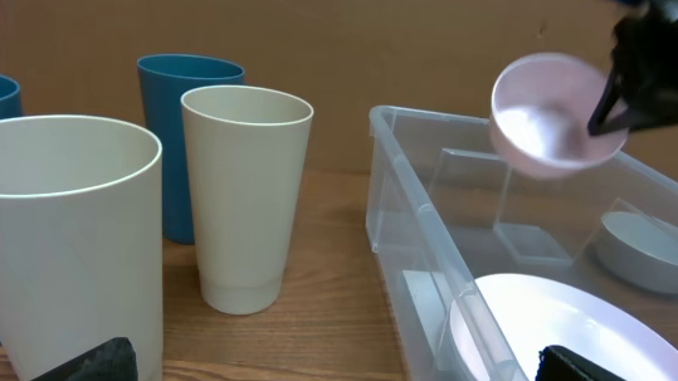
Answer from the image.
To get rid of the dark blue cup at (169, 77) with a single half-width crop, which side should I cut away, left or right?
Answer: left
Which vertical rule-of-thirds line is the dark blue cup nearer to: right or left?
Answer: left
